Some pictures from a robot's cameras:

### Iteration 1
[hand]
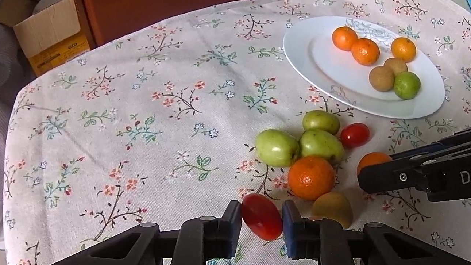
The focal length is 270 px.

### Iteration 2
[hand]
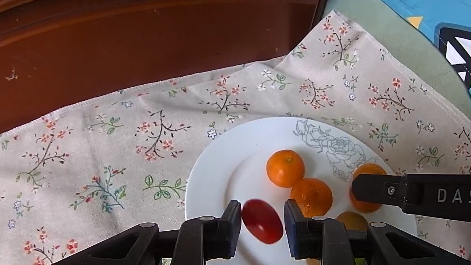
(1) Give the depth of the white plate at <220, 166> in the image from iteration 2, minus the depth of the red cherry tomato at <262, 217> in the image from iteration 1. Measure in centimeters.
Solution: 8 centimeters.
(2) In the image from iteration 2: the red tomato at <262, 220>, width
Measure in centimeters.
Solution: 2 centimeters.
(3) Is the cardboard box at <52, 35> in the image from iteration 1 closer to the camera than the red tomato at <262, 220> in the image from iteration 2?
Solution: No.
